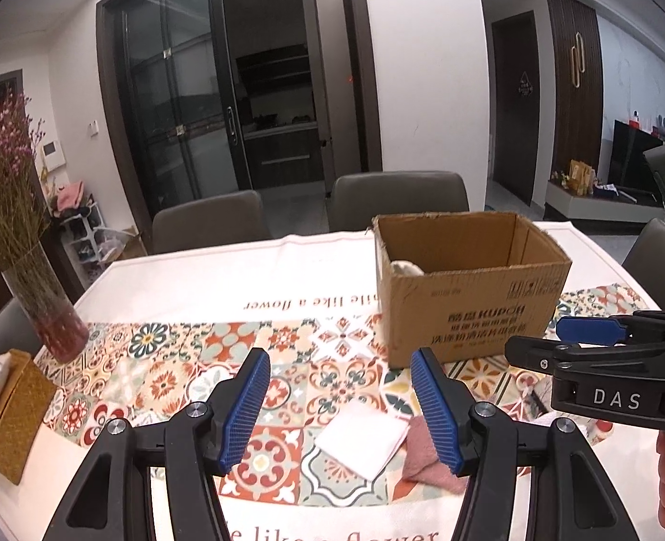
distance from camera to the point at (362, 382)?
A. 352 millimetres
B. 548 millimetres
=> A
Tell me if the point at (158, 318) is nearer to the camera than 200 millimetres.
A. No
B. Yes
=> A
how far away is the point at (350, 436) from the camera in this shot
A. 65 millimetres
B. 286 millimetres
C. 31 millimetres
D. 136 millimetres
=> B
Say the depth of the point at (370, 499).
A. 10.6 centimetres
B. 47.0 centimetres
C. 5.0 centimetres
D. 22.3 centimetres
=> D
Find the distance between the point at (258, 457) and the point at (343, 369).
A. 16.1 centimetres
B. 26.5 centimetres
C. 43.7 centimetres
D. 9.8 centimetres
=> A
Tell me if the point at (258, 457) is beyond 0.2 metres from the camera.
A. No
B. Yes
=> B
